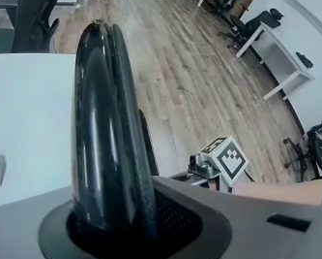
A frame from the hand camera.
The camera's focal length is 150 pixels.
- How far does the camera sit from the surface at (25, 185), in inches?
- Approximately 7 in.
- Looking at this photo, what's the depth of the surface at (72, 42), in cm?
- About 114 cm.
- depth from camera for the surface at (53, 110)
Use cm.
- Estimated at 22 cm.
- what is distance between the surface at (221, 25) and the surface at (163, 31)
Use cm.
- They're about 205 cm apart.
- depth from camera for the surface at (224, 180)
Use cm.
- Approximately 25 cm.
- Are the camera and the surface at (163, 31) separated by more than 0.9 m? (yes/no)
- Yes.
